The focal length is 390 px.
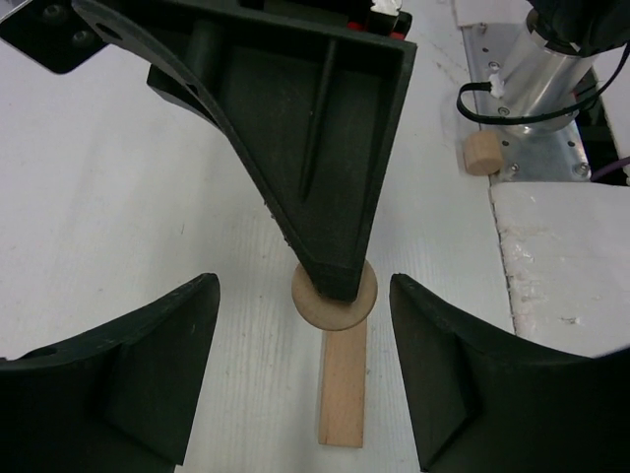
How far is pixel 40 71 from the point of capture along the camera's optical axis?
1.394 ft

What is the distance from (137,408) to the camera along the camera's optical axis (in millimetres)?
85

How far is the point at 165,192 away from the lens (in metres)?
0.356

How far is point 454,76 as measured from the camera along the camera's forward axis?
41.0cm

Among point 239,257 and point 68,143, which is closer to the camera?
point 239,257

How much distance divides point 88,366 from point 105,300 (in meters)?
0.283

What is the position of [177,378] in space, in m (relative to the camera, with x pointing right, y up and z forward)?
(-0.041, -0.040, 0.109)

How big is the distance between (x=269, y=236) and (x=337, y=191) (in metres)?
0.219

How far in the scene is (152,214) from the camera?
346 mm

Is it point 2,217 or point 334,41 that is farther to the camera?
point 2,217

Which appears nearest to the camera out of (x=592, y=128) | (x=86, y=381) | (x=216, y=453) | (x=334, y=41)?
(x=86, y=381)

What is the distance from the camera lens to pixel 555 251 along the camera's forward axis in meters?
0.318

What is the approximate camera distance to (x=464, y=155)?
1.188ft

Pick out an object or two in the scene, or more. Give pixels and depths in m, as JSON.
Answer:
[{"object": "wooden cylinder", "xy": [335, 317], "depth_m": 0.132}]

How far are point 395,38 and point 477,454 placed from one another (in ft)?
0.373

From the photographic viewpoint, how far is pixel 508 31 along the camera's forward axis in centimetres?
41.5

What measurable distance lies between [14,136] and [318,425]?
1.336 ft

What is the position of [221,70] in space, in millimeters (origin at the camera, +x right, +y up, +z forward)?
(-31, 53, 119)
